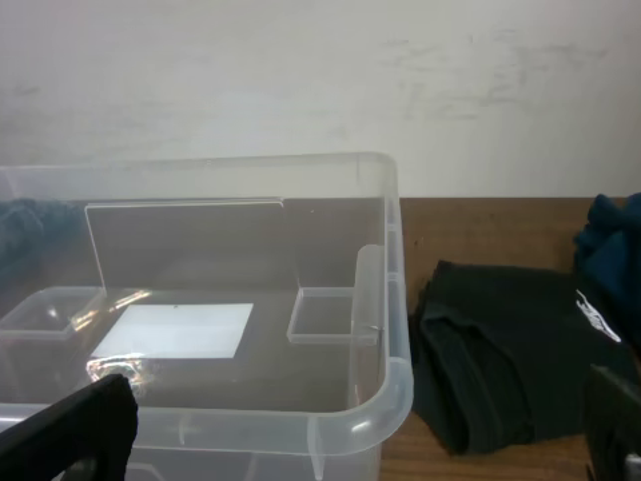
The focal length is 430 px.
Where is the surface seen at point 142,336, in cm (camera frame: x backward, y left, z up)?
(-39.2, 15.8, -8.5)

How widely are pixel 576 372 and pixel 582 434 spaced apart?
9.05 inches

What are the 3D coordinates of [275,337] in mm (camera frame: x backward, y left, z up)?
(-376, 38, -83)

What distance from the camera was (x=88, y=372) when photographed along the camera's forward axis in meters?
0.358

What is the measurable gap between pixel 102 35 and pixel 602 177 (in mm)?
698

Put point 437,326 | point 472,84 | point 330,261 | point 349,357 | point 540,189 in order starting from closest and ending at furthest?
point 437,326 → point 349,357 → point 330,261 → point 472,84 → point 540,189

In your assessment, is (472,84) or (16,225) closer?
(16,225)

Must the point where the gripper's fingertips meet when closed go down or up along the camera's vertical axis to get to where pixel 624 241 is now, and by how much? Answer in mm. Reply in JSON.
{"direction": "up", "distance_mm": 34}

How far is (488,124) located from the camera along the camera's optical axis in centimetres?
55.9

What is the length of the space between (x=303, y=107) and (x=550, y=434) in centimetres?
47.3

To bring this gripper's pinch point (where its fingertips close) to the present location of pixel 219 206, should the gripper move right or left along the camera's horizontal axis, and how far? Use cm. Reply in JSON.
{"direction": "left", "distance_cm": 9.5}

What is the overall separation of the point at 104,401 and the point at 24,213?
0.435 metres

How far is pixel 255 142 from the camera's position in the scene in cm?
62.0

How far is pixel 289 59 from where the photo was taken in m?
0.560

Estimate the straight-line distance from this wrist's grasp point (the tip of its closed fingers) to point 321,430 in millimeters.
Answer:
55

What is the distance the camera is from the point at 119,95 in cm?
61.8

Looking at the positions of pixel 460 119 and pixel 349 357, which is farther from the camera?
pixel 460 119

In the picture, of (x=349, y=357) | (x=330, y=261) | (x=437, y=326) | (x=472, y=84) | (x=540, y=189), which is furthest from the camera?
(x=540, y=189)

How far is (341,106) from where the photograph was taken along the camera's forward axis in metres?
0.578

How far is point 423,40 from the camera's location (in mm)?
524

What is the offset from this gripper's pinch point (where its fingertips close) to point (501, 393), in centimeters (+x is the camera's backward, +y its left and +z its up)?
(-17.0, -10.9, -6.1)

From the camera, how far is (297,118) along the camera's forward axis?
59.5cm

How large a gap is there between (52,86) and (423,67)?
518mm

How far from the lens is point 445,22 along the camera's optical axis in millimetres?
511

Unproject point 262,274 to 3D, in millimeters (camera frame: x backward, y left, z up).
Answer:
(-427, 56, -33)

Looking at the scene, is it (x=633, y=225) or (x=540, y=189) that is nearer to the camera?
(x=633, y=225)

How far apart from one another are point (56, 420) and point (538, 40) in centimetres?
59.4
